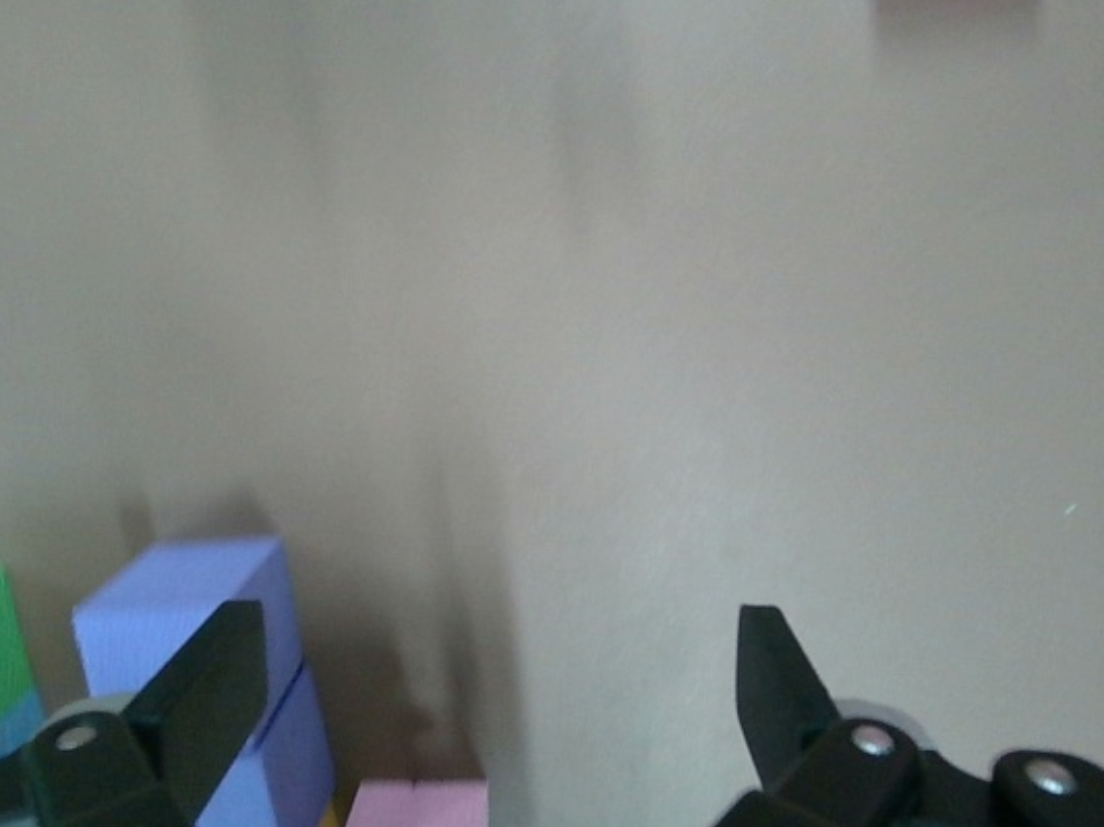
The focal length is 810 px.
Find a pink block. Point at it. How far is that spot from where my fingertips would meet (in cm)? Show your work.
Where the fingertips would meet: at (500, 650), depth ≈ 16.4 cm
Pink block: at (390, 805), depth ≈ 37.4 cm
Forward = object depth − fingertip depth = 37.4 − 16.4 = 21.0 cm
Right of the fingertips ≈ -6.5 cm
Down from the fingertips ≈ 15.3 cm
Total distance = √(forward² + right² + down²) = √(21.0² + (-6.5)² + 15.3²) = 26.8 cm
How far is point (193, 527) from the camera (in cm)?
35.2
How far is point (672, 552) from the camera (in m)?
0.348
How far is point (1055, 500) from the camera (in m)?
0.339
